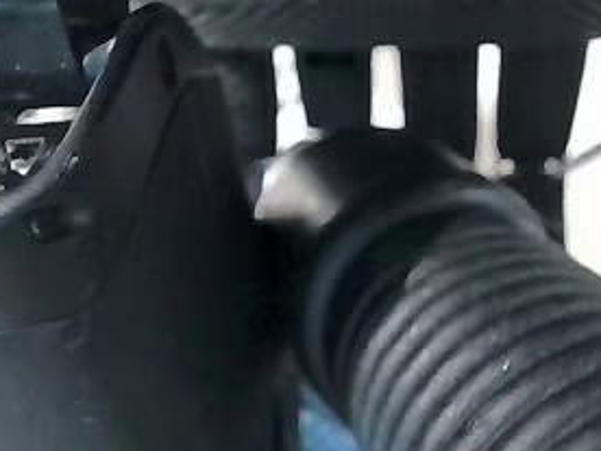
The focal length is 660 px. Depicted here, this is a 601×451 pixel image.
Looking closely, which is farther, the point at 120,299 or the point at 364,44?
the point at 364,44

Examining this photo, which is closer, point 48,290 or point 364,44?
point 48,290

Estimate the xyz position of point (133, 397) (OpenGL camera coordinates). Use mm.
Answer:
(-17, -17, -67)

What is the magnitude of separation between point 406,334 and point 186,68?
36 millimetres

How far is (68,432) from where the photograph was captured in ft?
0.22

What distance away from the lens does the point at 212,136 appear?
7.3 centimetres

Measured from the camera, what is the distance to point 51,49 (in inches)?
2.42

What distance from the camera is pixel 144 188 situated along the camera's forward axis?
0.06 meters

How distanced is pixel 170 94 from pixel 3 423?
3.6 centimetres

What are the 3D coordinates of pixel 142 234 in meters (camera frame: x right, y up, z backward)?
(-0.015, -0.001, -0.063)

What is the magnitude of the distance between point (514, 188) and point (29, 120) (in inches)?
3.65

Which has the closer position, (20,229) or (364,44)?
(20,229)

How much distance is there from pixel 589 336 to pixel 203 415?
0.04 meters

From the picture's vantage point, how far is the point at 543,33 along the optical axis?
0.08m

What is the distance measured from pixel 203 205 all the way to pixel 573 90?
0.250ft

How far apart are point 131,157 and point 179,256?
12mm

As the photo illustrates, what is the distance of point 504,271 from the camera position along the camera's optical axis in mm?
74

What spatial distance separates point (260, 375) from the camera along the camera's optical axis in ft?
0.27

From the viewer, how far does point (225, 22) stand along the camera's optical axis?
8.7cm

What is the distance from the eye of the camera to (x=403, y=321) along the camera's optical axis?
73mm

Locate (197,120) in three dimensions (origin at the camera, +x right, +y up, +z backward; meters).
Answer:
(-0.010, 0.011, -0.070)
